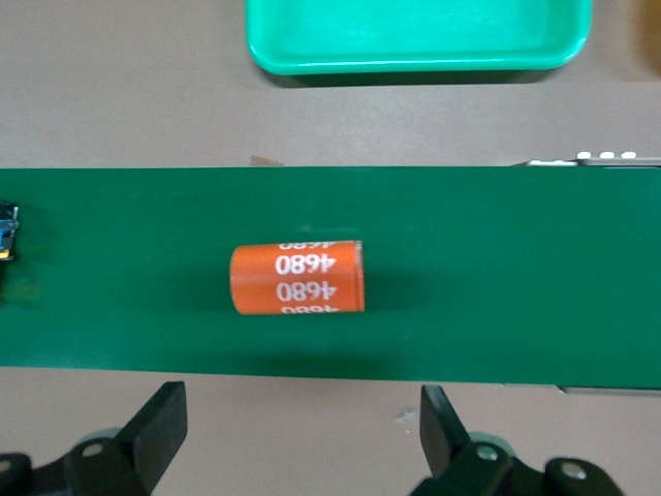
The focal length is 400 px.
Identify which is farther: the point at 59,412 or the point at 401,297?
the point at 59,412

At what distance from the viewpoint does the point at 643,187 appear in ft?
0.84

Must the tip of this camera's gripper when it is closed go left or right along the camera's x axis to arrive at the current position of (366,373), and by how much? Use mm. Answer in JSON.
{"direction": "right", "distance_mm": 34}

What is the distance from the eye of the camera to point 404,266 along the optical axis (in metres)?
0.27

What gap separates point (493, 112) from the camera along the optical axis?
322mm

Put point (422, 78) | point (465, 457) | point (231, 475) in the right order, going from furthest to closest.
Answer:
1. point (231, 475)
2. point (422, 78)
3. point (465, 457)

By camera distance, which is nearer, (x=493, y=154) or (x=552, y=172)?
(x=552, y=172)

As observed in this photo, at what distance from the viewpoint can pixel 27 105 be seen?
13.76 inches

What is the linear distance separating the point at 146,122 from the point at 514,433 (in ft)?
1.40

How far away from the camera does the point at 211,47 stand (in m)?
0.33

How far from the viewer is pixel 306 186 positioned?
27.0cm

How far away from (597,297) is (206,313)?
27.0 centimetres

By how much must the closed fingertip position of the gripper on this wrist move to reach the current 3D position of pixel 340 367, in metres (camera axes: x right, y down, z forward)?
(0.016, 0.023, 0.118)

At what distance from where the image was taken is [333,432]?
36.8 centimetres

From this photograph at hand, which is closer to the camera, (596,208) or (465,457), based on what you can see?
(465,457)

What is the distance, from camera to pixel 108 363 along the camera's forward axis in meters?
0.29

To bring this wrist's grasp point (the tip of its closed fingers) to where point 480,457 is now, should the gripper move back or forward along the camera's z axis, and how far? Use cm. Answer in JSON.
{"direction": "back", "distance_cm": 6.2}

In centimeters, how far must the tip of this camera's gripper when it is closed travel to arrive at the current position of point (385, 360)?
12.6

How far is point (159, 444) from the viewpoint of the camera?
0.13 m

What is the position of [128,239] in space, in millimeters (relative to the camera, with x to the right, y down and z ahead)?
(-146, -8, 283)

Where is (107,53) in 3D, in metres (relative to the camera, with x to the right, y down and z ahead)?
(-0.193, -0.168, 0.339)

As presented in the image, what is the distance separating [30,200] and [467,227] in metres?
0.31

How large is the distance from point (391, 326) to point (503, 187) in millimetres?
118

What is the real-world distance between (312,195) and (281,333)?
9.9cm

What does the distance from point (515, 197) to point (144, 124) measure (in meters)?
0.30

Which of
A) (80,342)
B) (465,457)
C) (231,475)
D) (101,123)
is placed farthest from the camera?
(231,475)

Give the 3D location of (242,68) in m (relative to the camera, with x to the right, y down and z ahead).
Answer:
(-0.076, -0.151, 0.332)
